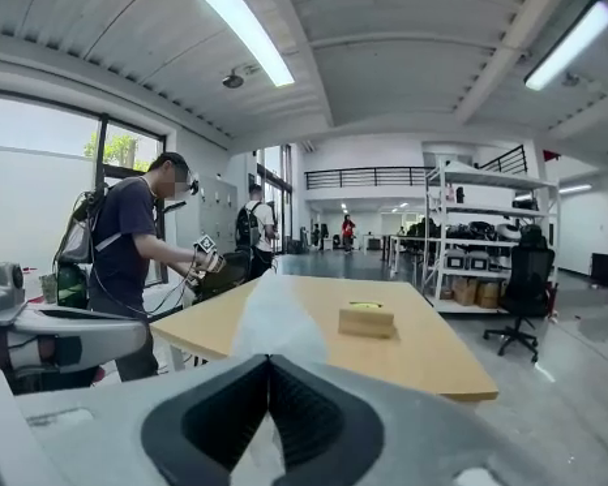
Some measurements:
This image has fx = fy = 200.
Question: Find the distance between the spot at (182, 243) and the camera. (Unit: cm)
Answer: ~216.8 centimeters

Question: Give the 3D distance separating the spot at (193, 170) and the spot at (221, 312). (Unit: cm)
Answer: ~252.9 centimeters

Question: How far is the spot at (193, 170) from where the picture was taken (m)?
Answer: ~2.461 meters

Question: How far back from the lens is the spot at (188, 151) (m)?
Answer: ~2.341 meters

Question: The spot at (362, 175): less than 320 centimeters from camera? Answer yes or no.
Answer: no

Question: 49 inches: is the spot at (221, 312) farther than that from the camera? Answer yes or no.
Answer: no

